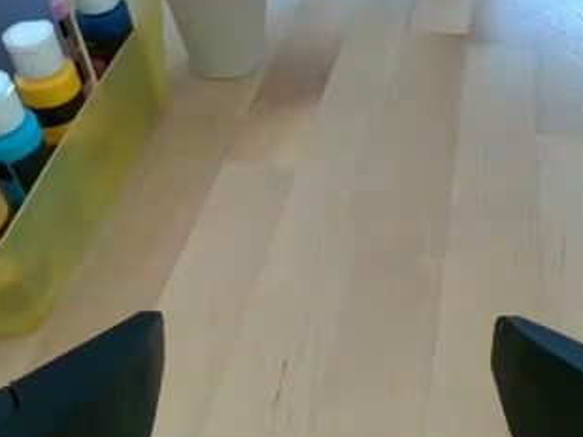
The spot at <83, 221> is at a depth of 33.6 centimetres.
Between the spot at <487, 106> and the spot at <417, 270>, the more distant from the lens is the spot at <487, 106>.
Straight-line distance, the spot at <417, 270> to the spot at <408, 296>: 1.8 centimetres.
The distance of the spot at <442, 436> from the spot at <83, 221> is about 21.6 centimetres.
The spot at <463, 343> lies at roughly 28.5 centimetres from the camera.
